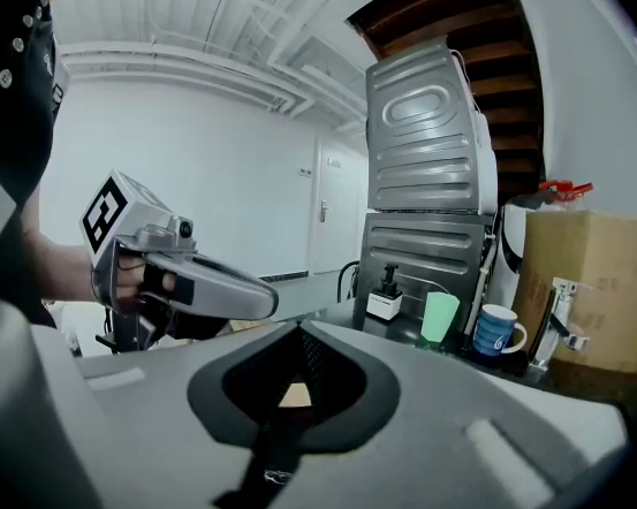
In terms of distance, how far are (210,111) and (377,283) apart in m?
2.282

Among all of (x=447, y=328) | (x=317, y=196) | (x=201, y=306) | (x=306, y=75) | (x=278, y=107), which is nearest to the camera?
(x=201, y=306)

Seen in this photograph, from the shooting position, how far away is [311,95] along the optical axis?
4.991 ft

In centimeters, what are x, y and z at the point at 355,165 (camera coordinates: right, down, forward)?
(65.4, -151.4, 272.8)

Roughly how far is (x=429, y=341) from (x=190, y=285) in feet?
1.388

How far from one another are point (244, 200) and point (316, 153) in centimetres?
124.7

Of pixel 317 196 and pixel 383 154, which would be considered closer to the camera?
pixel 383 154

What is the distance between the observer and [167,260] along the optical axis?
0.334 feet

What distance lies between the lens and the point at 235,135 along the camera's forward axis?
5.091ft

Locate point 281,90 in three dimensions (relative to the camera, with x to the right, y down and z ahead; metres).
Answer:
(-0.379, -1.835, 1.430)

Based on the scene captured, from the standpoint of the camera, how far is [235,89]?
4.327ft

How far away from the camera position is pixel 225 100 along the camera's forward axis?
1.367 metres

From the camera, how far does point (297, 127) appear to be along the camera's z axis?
1.982 metres

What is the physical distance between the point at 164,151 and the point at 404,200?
210.0 cm

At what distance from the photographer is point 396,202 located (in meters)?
0.680

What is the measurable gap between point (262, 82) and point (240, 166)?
3.267 feet

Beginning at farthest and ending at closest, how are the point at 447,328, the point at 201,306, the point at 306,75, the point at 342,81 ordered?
the point at 342,81, the point at 306,75, the point at 447,328, the point at 201,306

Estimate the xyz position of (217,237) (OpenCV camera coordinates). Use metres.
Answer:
(-1.088, -0.166, 1.678)

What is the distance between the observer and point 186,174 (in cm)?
135.2

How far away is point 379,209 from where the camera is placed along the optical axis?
0.746 m

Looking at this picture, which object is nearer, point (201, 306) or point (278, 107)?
point (201, 306)

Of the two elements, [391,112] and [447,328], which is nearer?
[447,328]

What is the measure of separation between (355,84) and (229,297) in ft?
8.165
